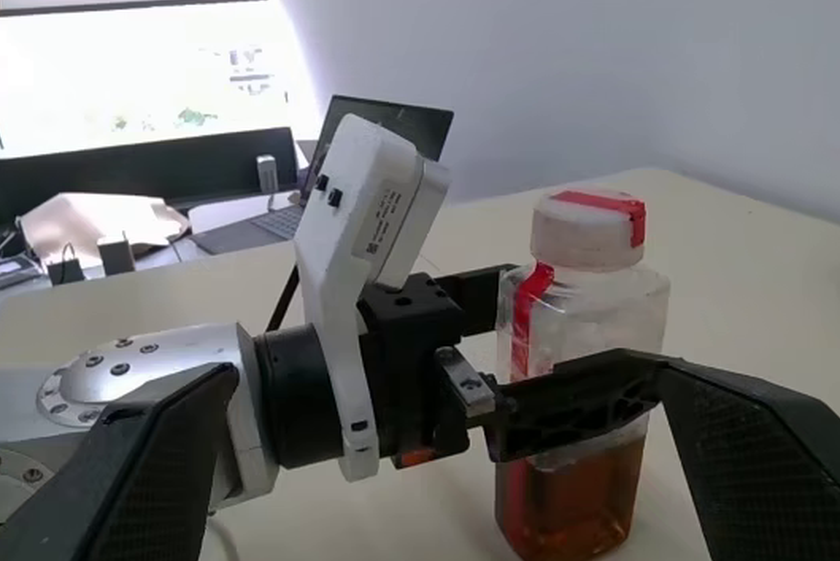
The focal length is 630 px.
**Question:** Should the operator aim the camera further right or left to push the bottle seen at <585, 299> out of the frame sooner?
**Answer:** left

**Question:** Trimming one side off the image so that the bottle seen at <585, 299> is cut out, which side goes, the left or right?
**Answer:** right

